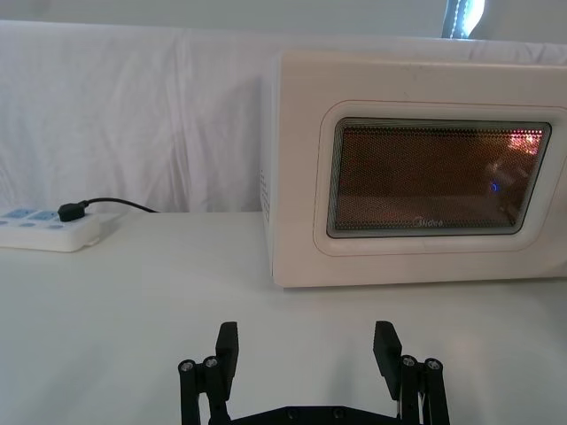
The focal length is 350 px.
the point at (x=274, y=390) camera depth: 11.0 inches
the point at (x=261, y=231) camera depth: 22.1 inches
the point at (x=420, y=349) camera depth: 12.9 inches
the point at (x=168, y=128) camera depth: 24.9 inches
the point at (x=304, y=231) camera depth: 14.8 inches
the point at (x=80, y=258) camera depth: 18.0 inches
